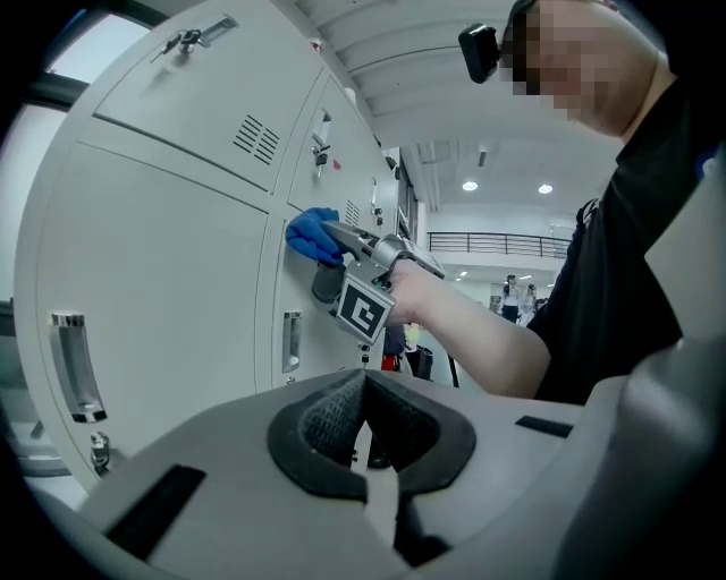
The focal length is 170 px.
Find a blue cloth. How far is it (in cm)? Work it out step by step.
Location: (306, 236)
Opposite edges: (286, 240), (329, 236)
Apparent size = √((329 − 286)² + (240 − 236)²) = 43 px
Physical size ≈ 5.8 cm
Distance from the camera = focal length × physical size / apparent size = 170 × 5.8 / 43 = 22.9 cm
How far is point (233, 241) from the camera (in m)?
0.183
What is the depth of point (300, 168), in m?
0.265
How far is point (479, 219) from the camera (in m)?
4.901
